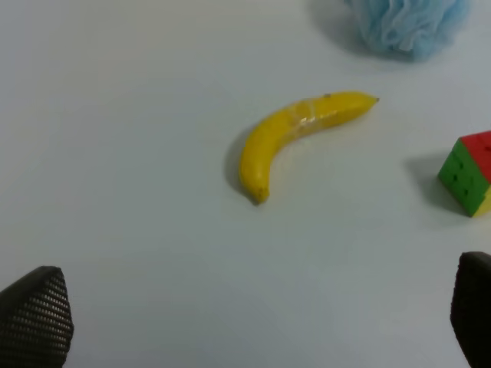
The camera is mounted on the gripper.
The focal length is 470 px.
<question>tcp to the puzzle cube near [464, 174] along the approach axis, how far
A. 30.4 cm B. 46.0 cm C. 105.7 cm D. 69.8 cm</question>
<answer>A</answer>
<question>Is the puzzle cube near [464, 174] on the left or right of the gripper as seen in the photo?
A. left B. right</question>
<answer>B</answer>
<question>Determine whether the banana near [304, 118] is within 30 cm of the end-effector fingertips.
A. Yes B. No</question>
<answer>B</answer>
